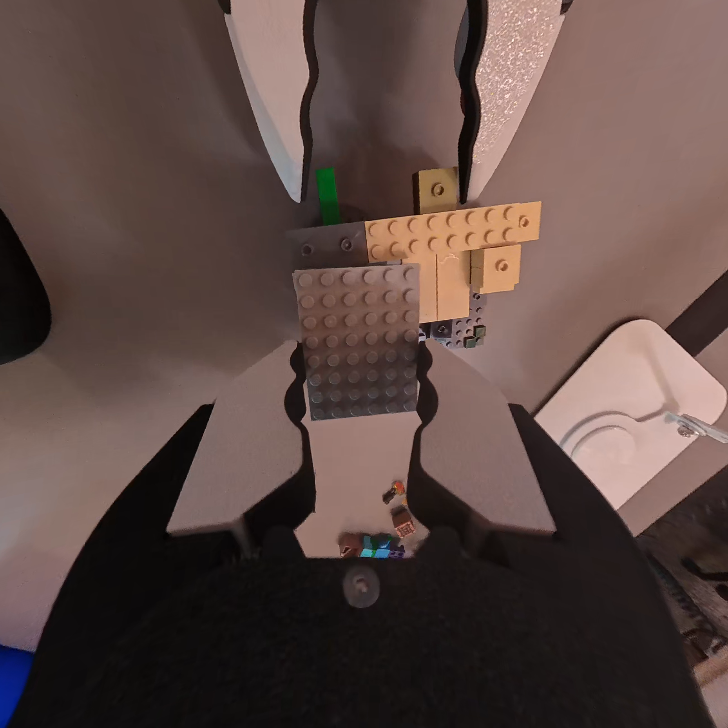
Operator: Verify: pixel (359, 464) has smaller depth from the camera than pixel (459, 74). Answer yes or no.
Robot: no
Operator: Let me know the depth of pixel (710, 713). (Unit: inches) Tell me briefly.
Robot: Looks like 6.3 inches.
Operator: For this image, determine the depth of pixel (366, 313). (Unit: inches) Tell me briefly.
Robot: Looks like 5.0 inches.
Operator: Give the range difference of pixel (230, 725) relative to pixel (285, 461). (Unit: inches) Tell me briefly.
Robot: -1.5 inches, approximately.
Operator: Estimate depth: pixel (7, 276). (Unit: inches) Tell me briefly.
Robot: Roughly 7.4 inches.
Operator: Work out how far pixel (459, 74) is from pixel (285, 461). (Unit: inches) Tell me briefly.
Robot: Roughly 5.5 inches in a straight line.
